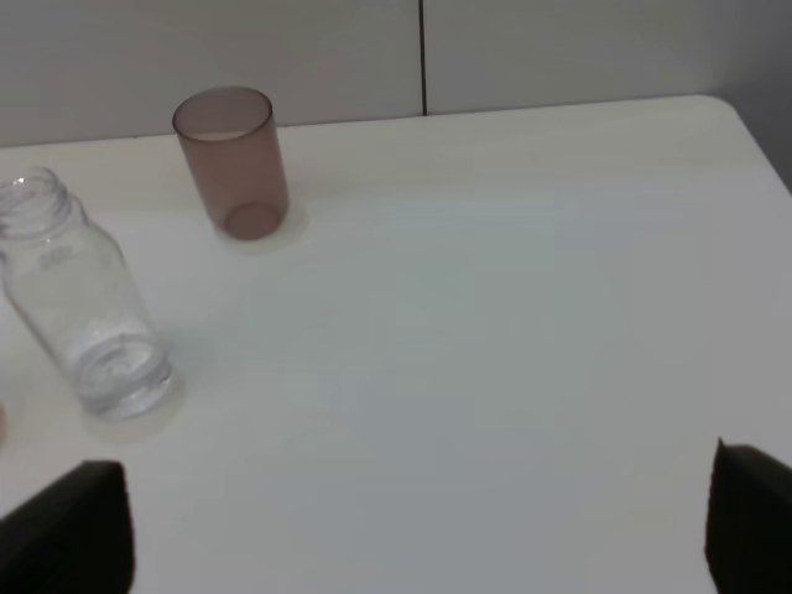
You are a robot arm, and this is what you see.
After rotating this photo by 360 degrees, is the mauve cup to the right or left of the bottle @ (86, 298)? Right.
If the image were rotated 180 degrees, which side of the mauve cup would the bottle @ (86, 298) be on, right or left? Right.
